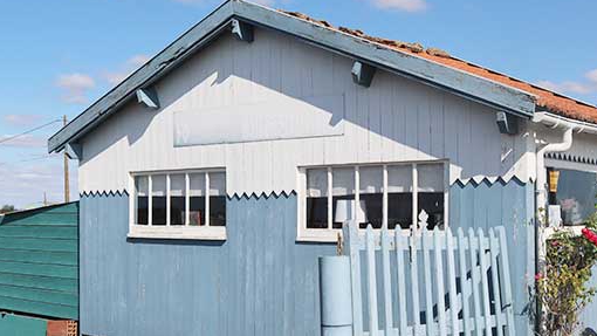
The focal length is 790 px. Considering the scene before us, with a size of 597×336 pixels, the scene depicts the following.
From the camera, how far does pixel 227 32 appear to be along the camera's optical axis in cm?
979

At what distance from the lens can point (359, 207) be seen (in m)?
8.64

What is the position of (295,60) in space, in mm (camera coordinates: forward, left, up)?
(9231, 42, 1240)

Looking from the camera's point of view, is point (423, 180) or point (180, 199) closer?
point (423, 180)

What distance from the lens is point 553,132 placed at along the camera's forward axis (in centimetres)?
802

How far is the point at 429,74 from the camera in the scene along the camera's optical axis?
25.9 ft

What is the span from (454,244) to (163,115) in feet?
16.9

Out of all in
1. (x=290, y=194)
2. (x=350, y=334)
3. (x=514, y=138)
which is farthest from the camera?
(x=290, y=194)

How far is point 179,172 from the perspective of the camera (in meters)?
10.4

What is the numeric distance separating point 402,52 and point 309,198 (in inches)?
79.4

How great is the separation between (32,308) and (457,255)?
7.70 metres

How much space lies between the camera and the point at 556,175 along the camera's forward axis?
823 centimetres

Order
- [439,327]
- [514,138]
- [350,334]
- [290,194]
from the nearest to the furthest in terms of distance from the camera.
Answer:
1. [350,334]
2. [439,327]
3. [514,138]
4. [290,194]

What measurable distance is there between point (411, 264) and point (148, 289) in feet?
17.5

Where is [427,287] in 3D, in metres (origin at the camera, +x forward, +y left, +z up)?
(6.16, -1.00, -0.93)

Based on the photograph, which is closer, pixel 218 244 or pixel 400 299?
pixel 400 299

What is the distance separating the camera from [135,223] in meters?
10.9

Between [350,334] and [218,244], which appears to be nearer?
[350,334]

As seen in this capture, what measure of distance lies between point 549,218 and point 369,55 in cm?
243

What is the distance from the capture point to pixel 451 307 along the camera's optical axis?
641 cm

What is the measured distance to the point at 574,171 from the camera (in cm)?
865

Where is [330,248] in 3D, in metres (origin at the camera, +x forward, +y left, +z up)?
(8.74, -0.35, -0.90)

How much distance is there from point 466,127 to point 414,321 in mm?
2627
